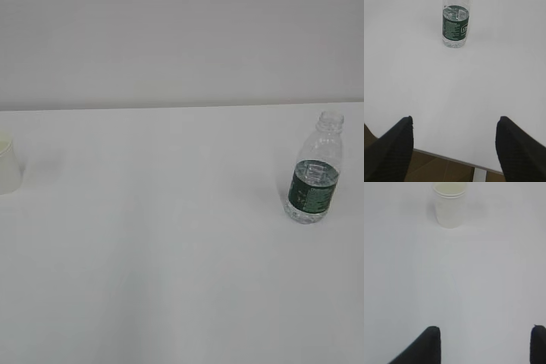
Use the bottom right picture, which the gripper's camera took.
required lateral move for the cup at (450,199): Left
the cup at (450,199) forward separation from the jaw tips along the tool axis: 14.4 inches
Image vertical correction to aim the fingers at the cup at (450,199): Up
